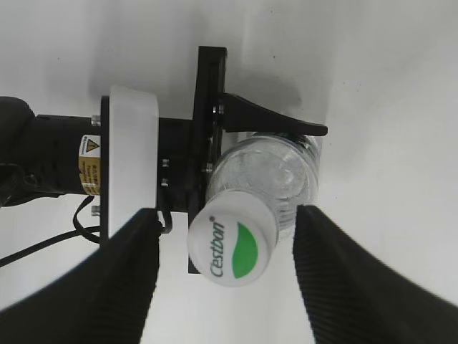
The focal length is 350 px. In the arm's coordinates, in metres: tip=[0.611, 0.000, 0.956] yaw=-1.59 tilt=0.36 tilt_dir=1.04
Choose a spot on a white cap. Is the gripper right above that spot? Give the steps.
White cap: pixel (232, 233)
Spot straight below the gripper: (227, 232)
Offset right in the picture ≈ 0.004 m
Offset up in the picture ≈ 0.003 m
Picture right, in the arm's axes = (cos(yaw), sin(yaw)) = (cos(-1.59), sin(-1.59)) = (-0.019, -1.000)
Picture up, in the arm's axes = (-sin(yaw), cos(yaw)) = (1.000, -0.019)
Move = offset right · picture right + offset up · picture up = 0.004 · (-0.019, -1.000) + 0.003 · (1.000, -0.019) = (0.003, -0.004) m
Goal = tip + move = (0.611, 0.000) + (0.003, -0.004) = (0.614, -0.004) m
Distance to move = √(0.003² + (-0.004)²) = 0.005 m
Lined up (within 0.02 m)? 0.005 < 0.02, so yes
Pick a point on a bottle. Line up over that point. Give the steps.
Bottle: pixel (266, 175)
Spot straight below the gripper: (227, 232)
Offset right in the picture ≈ 0.003 m
Offset up in the picture ≈ 0.004 m
Picture right, in the arm's axes = (cos(yaw), sin(yaw)) = (cos(-1.59), sin(-1.59)) = (-0.019, -1.000)
Picture up, in the arm's axes = (-sin(yaw), cos(yaw)) = (1.000, -0.019)
Move = offset right · picture right + offset up · picture up = 0.003 · (-0.019, -1.000) + 0.004 · (1.000, -0.019) = (0.004, -0.003) m
Goal = tip + move = (0.611, 0.000) + (0.004, -0.003) = (0.615, -0.003) m
Distance to move = √(0.004² + (-0.003)²) = 0.005 m
Lined up before moving (within 0.02 m)? 0.005 < 0.02, so yes
